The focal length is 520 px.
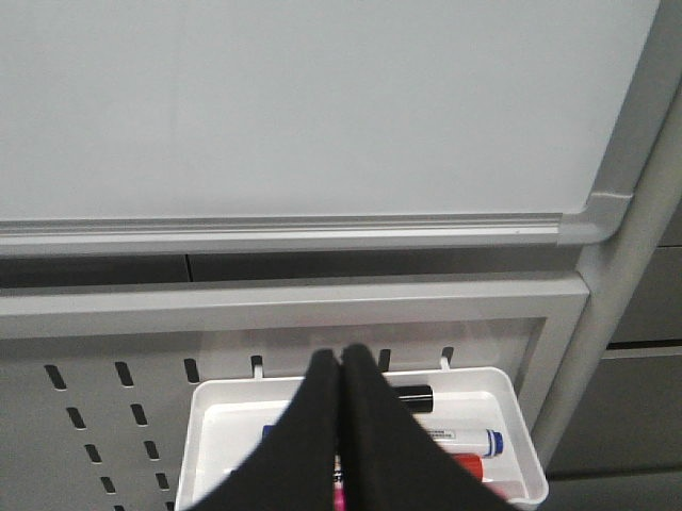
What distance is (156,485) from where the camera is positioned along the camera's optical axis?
42.6 cm

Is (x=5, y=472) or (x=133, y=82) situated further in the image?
(x=5, y=472)

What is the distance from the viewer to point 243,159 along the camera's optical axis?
0.892ft

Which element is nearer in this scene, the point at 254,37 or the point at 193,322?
the point at 254,37

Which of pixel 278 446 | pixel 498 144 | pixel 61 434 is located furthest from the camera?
pixel 61 434

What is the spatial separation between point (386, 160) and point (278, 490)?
0.230m

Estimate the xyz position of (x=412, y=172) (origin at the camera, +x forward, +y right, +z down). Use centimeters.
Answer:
(28.6, 3.7, -3.9)

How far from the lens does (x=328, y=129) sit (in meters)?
0.266

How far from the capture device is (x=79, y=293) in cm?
30.7

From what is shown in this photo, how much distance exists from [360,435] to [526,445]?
1.042 feet

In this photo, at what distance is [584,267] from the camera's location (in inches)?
13.26

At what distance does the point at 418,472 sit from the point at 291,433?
2.0 centimetres

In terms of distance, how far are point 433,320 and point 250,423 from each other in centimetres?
14.9

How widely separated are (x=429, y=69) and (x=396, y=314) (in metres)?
0.150

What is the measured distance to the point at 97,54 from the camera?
0.772 ft

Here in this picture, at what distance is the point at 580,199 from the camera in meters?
0.309

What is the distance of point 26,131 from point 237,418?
22.8cm

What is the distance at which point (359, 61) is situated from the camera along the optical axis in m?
0.247

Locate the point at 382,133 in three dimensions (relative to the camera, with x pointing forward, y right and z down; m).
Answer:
(0.270, 0.019, -0.057)

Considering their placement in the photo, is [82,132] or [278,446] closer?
[278,446]

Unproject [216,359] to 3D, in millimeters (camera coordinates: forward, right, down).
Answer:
(347, -85, 76)

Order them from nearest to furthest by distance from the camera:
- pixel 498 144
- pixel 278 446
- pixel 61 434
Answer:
pixel 278 446
pixel 498 144
pixel 61 434

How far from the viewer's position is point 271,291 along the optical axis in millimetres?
319
